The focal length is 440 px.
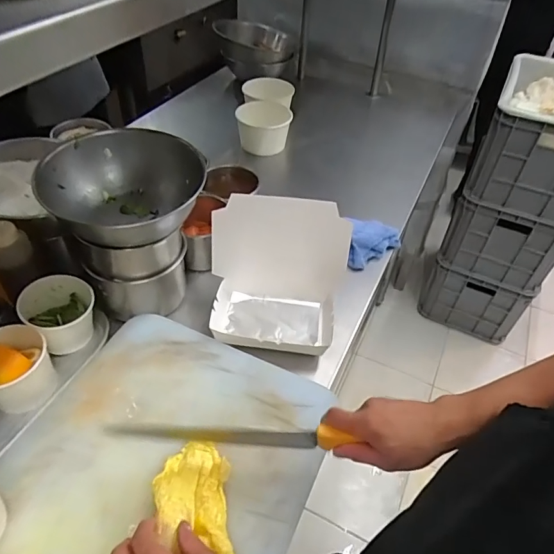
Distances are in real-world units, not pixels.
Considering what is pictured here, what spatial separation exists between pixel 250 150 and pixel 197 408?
27.14 inches

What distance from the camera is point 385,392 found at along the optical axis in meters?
1.681

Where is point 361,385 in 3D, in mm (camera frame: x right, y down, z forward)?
(318, 410, 1660)

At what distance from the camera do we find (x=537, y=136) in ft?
4.022

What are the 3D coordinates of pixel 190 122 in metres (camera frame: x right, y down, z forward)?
(-0.224, -0.397, 1.135)

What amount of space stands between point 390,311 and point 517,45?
41.66 inches

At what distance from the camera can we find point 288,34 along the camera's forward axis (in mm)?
1331

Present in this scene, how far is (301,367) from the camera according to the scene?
66.2 centimetres

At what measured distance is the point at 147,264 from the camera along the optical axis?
64.8cm

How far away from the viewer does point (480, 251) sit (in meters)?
1.497

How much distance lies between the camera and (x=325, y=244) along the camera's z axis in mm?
705

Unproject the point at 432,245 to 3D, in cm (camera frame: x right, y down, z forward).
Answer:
(81.6, -16.3, 231.2)

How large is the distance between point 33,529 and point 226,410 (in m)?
0.241

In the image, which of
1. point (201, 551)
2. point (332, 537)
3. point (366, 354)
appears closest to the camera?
point (201, 551)

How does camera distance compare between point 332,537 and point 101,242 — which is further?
point 332,537

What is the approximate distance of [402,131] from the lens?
1315mm

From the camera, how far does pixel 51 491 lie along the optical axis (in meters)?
0.493

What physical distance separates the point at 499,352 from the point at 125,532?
1612 mm

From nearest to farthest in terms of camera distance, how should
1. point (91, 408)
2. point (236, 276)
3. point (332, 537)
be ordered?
1. point (91, 408)
2. point (236, 276)
3. point (332, 537)

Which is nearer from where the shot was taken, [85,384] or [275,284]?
[85,384]

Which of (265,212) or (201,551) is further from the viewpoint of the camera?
(265,212)

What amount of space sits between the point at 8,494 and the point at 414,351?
58.98 inches

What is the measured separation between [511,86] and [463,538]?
1704mm
